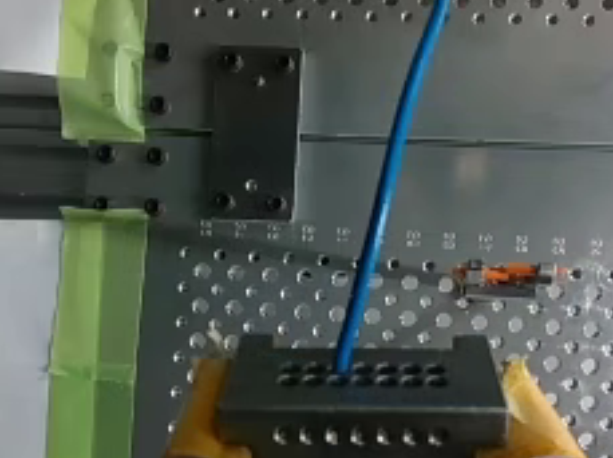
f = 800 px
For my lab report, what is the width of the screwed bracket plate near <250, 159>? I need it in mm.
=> Somewhere near 50 mm.
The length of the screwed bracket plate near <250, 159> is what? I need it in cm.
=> Around 9.6 cm, longest side.
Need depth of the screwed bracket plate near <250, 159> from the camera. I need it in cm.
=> That's 45.8 cm.
